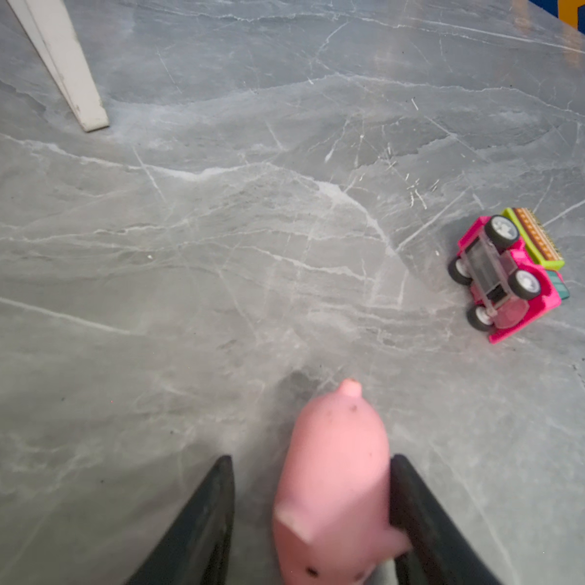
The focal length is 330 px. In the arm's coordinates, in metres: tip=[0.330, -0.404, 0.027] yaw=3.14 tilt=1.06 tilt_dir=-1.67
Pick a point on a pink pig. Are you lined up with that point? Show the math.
Pink pig: at (336, 537)
Going straight down, the gripper lands at: (310, 476)
Error right in the picture ≈ 0.003 m
Error up in the picture ≈ -0.013 m
Picture right, in the arm's axes = (cos(yaw), sin(yaw)) = (cos(3.14), sin(3.14)) = (-1.000, 0.002)
Picture up, in the arm's axes = (-sin(yaw), cos(yaw)) = (-0.002, -1.000)
Move = error right × picture right + error up × picture up = 0.003 × (-1.000, 0.002) + (-0.013) × (-0.002, -1.000) = (-0.003, 0.013) m
Target = tip + move = (0.330, -0.404) + (-0.003, 0.013) = (0.327, -0.391) m
Length of the move = √((-0.003)² + 0.013²) = 0.013 m
Lined up (within 0.02 m)? 0.013 < 0.02, so yes
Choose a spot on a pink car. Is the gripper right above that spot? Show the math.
Pink car: at (515, 293)
Going straight down, the gripper lands at: (310, 476)
Error right in the picture ≈ 0.074 m
Error up in the picture ≈ 0.054 m
Picture right, in the arm's axes = (cos(yaw), sin(yaw)) = (cos(3.14), sin(3.14)) = (-1.000, 0.002)
Picture up, in the arm's axes = (-sin(yaw), cos(yaw)) = (-0.002, -1.000)
Move = error right × picture right + error up × picture up = 0.074 × (-1.000, 0.002) + 0.054 × (-0.002, -1.000) = (-0.074, -0.054) m
Target = tip + move = (0.330, -0.404) + (-0.074, -0.054) = (0.256, -0.458) m
Length of the move = √((-0.074)² + (-0.054)²) = 0.092 m
Lined up (within 0.02 m)? 0.092 ≥ 0.02, so no
